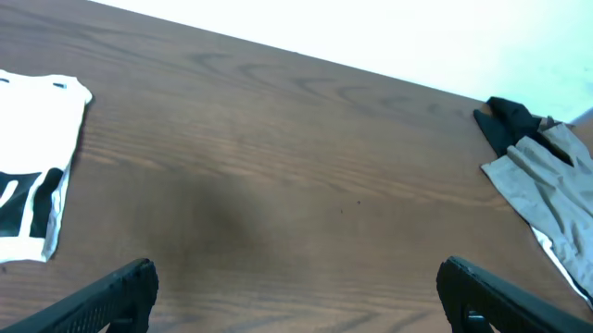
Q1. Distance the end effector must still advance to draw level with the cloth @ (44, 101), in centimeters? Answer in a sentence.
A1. Along the gripper's pointing direction, the cloth @ (44, 101) lies ahead of the fingertips by 29.4 cm.

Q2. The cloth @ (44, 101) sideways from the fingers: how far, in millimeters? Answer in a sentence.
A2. To line the gripper up with the cloth @ (44, 101), it needs to move 314 mm to the left.

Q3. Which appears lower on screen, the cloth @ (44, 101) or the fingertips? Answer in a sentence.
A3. The fingertips are lower in the photo.

